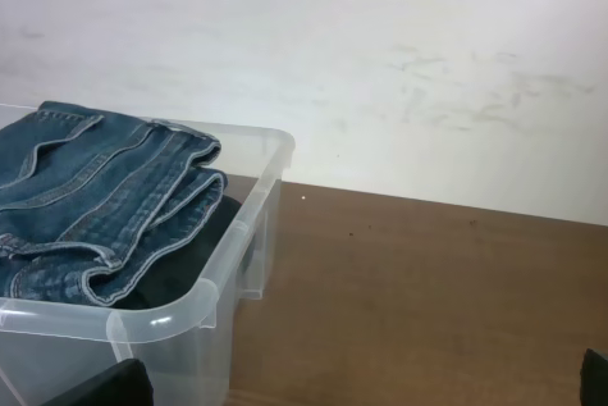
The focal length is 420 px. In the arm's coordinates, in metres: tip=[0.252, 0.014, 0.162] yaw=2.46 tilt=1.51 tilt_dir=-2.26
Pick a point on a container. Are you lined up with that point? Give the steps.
Container: pixel (26, 347)
Going straight down, the gripper lands: below the image
Gap right in the image: about -0.136 m
Gap up in the image: about 0.068 m
Image right, in the arm's axes = (cos(yaw), sin(yaw)) = (cos(2.46), sin(2.46)) = (-0.777, 0.630)
Image up, in the arm's axes = (-sin(yaw), cos(yaw)) = (-0.630, -0.777)
Move = gap right * image right + gap up * image up = -0.136 * (-0.777, 0.630) + 0.068 * (-0.630, -0.777) = (0.063, -0.139) m
Goal = tip + move = (0.252, 0.014) + (0.063, -0.139) = (0.315, -0.125) m
Length of the move = sqrt(0.063^2 + (-0.139)^2) = 0.153 m
Lined up (within 0.02 m)? 0.153 >= 0.02, so no
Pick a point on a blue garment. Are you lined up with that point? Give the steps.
Blue garment: pixel (94, 191)
Going straight down, the gripper lands: below the image
Gap right in the image: about -0.168 m
Gap up in the image: about 0.190 m
Image right, in the arm's axes = (cos(yaw), sin(yaw)) = (cos(2.46), sin(2.46)) = (-0.777, 0.630)
Image up, in the arm's axes = (-sin(yaw), cos(yaw)) = (-0.630, -0.777)
Move = gap right * image right + gap up * image up = -0.168 * (-0.777, 0.630) + 0.190 * (-0.630, -0.777) = (0.011, -0.253) m
Goal = tip + move = (0.252, 0.014) + (0.011, -0.253) = (0.263, -0.239) m
Length of the move = sqrt(0.011^2 + (-0.253)^2) = 0.253 m
Lined up (within 0.02 m)? 0.253 >= 0.02, so no
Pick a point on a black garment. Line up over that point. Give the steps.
Black garment: pixel (165, 283)
Going straight down, the gripper lands: below the image
Gap right in the image: about -0.104 m
Gap up in the image: about 0.139 m
Image right, in the arm's axes = (cos(yaw), sin(yaw)) = (cos(2.46), sin(2.46)) = (-0.777, 0.630)
Image up, in the arm's axes = (-sin(yaw), cos(yaw)) = (-0.630, -0.777)
Move = gap right * image right + gap up * image up = -0.104 * (-0.777, 0.630) + 0.139 * (-0.630, -0.777) = (-0.007, -0.174) m
Goal = tip + move = (0.252, 0.014) + (-0.007, -0.174) = (0.245, -0.160) m
Length of the move = sqrt((-0.007)^2 + (-0.174)^2) = 0.174 m
Already lined up (within 0.02 m)? 0.174 >= 0.02, so no
